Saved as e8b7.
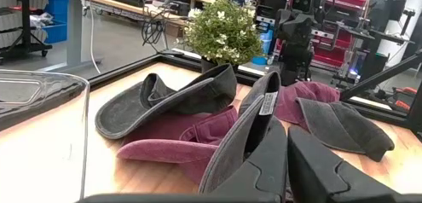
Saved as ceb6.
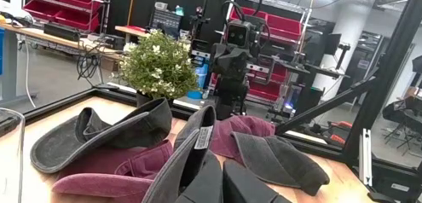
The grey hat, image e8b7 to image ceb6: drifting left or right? Left
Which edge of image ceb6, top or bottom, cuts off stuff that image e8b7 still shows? Bottom
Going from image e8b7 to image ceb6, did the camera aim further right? Yes
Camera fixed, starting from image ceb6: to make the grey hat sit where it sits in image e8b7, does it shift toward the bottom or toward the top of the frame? Toward the top
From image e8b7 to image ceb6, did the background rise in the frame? No
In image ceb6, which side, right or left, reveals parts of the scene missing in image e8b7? Right
